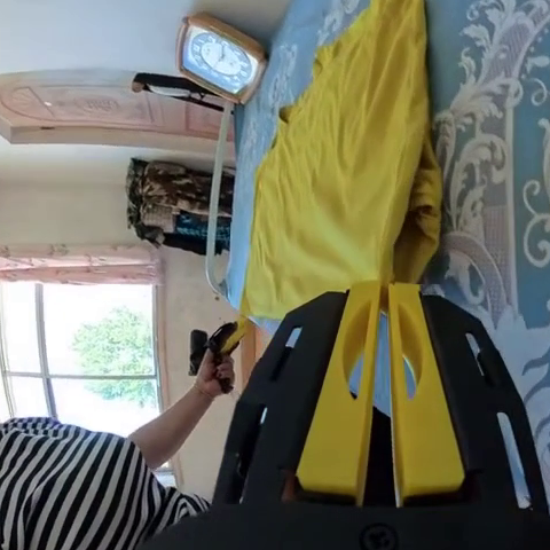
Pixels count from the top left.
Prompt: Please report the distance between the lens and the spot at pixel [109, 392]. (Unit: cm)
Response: About 359.9cm

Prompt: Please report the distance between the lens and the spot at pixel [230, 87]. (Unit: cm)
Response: About 134.7cm

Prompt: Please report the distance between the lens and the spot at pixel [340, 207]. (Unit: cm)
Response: About 37.2cm

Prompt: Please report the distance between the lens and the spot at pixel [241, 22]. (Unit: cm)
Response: About 102.5cm

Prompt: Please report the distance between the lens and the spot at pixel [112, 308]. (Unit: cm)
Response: About 350.7cm

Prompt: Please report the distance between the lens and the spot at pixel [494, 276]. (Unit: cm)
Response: About 16.8cm

